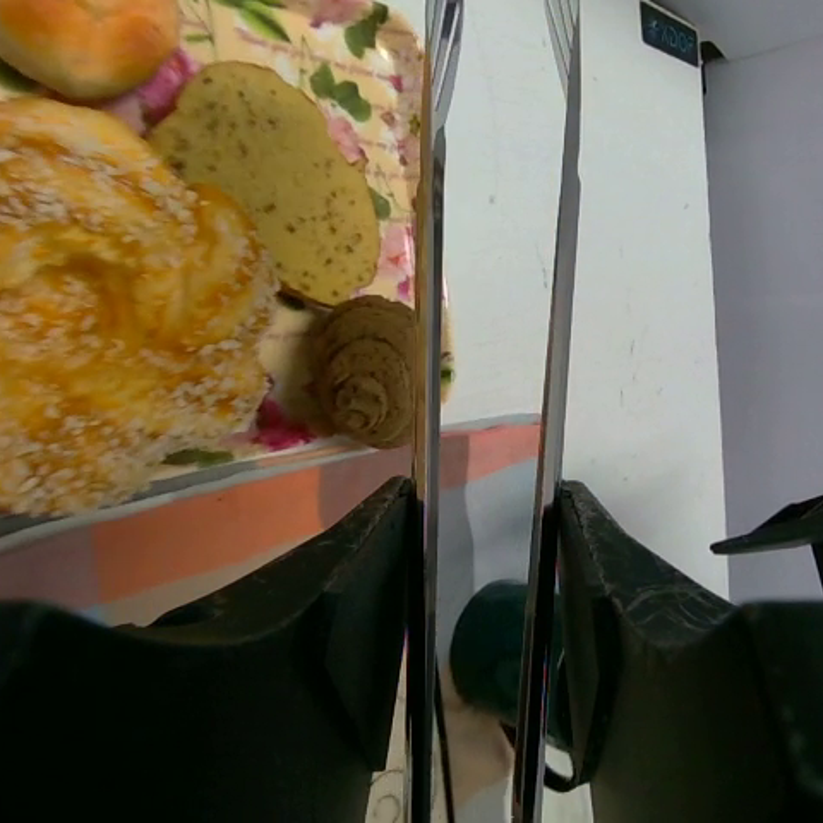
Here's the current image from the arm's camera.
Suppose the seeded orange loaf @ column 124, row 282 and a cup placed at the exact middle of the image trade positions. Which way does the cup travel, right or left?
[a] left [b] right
[a] left
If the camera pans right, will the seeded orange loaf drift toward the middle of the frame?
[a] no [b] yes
[a] no
